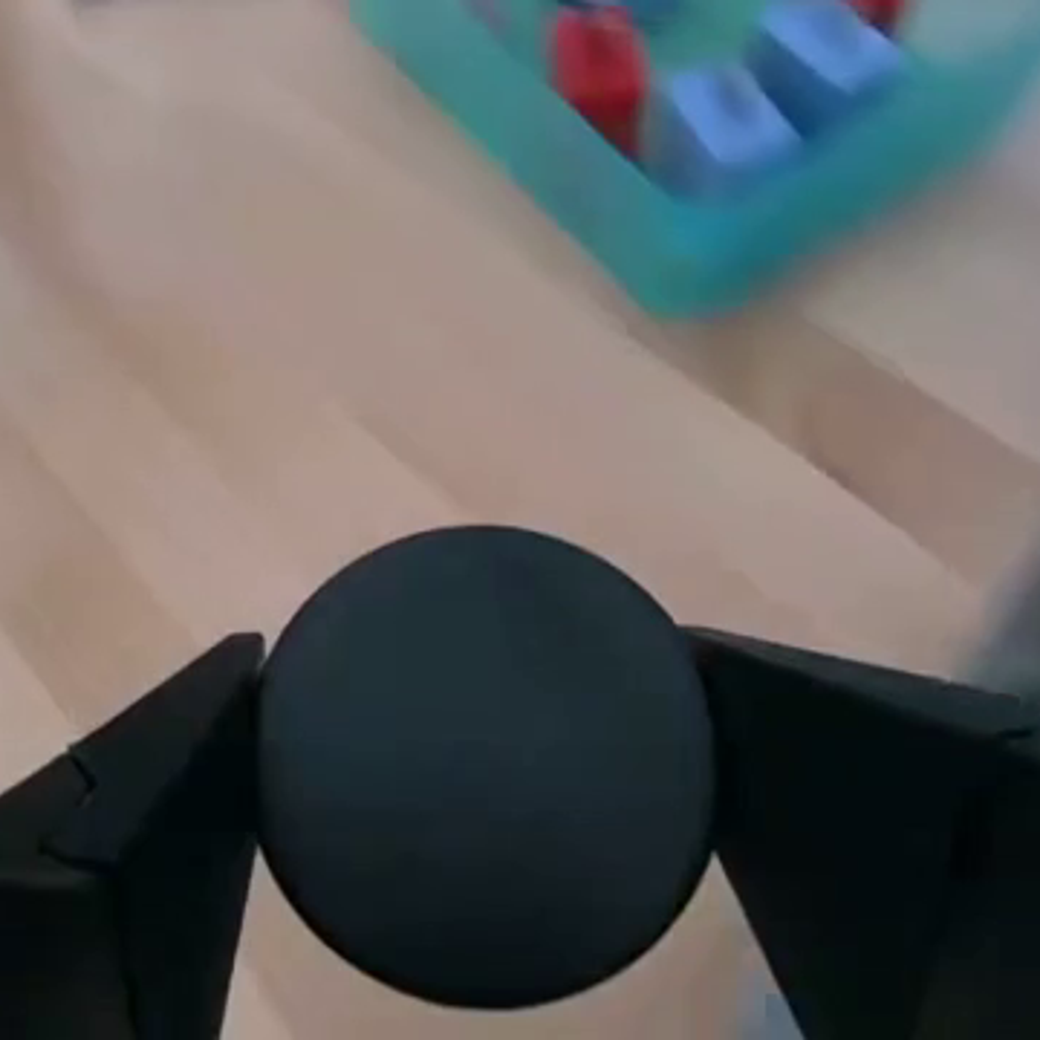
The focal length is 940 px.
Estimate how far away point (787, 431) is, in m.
0.32
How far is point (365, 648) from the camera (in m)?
0.09
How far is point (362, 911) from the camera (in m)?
0.08
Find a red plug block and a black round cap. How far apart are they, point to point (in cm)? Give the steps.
Red plug block: pixel (599, 47), depth ≈ 32.9 cm
Black round cap: pixel (489, 720), depth ≈ 8.9 cm
Offset across the image ≈ 19.5 cm
Depth offset = 32.9 - 8.9 = 24.0 cm
Total distance = √(offset across the image² + depth offset²) = √(19.5² + 24.0²) = 30.9 cm
